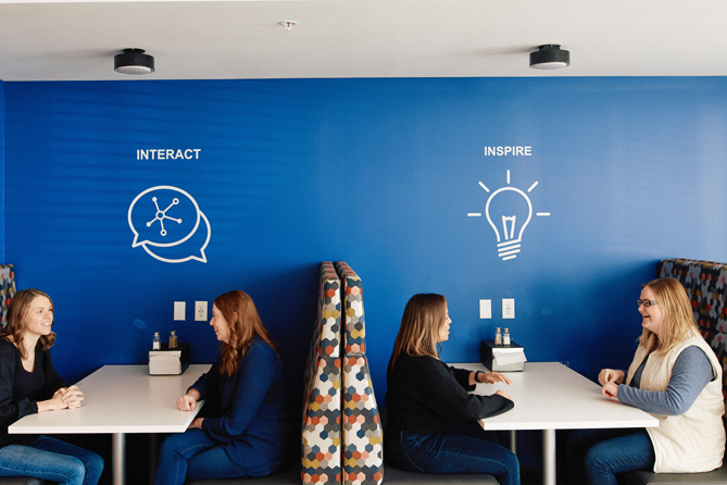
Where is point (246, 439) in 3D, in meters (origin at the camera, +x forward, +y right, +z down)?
(2.80, -0.47, 0.79)

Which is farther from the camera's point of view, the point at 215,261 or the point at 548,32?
the point at 215,261

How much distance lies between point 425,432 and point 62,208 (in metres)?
2.29

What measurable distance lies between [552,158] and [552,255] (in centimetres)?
53

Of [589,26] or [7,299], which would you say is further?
[7,299]

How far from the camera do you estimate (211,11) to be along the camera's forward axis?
260cm

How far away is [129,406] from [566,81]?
2.71 meters

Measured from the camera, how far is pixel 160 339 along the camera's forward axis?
374 cm

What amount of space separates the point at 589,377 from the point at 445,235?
1115mm

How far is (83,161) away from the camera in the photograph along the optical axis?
3769 mm

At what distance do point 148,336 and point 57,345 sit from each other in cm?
48

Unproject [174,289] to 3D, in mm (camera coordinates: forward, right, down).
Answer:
(3780, -1013, 253)

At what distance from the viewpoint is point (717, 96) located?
373 centimetres

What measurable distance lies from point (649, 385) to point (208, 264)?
7.47ft

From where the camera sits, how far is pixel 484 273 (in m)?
3.77

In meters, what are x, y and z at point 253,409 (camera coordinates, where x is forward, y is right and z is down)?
(2.76, -0.43, 0.65)

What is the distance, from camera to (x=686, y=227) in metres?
3.75

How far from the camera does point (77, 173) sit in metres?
3.77

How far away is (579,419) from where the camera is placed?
8.70ft

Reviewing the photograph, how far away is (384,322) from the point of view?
378 cm

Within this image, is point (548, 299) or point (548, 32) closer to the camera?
point (548, 32)
